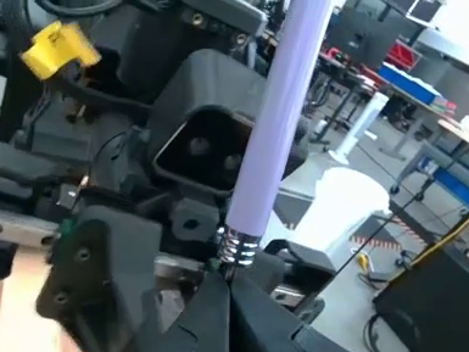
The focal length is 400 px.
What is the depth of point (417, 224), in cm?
357.7
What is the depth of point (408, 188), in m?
4.708
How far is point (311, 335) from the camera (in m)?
0.070
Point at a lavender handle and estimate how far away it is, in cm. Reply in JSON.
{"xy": [277, 122], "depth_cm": 10.0}
